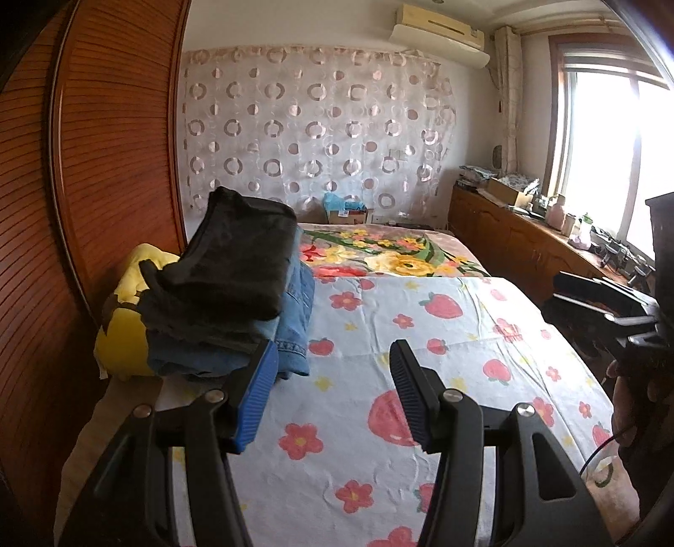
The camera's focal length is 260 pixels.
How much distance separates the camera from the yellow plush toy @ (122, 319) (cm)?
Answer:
About 39.1 cm.
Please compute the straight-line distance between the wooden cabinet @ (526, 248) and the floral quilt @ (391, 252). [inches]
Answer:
About 36.9 in.
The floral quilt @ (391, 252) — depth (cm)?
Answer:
About 125.5 cm.
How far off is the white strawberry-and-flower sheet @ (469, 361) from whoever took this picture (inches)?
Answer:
About 12.4 in.
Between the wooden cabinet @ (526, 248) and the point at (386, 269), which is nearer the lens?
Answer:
The point at (386, 269).
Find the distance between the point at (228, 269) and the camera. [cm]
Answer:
About 23.6 cm.
